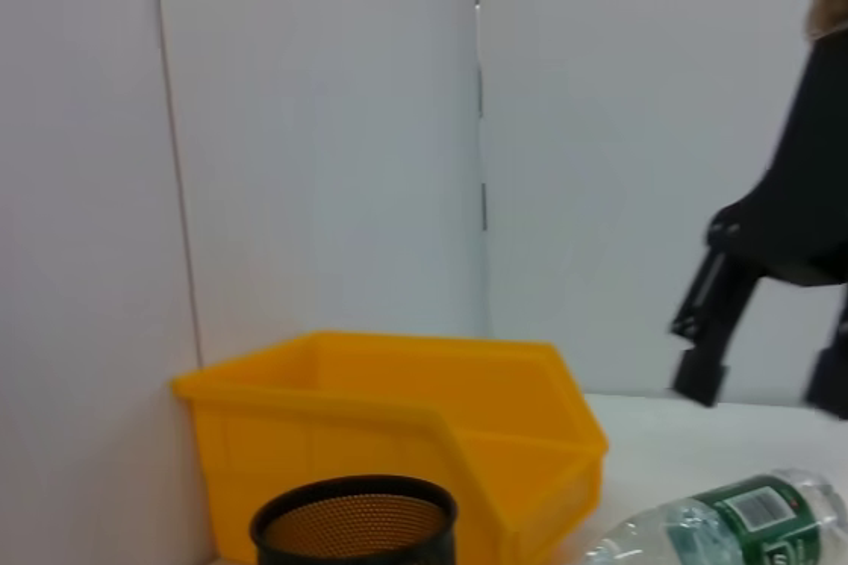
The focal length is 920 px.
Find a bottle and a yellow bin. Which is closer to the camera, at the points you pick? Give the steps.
Bottle: at (688, 564), depth ≈ 43.9 cm
Yellow bin: at (489, 420), depth ≈ 58.4 cm
Compare the depths: 43.9 < 58.4
Closer: bottle
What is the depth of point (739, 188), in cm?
78.2
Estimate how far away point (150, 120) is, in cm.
50.7
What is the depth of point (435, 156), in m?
0.791
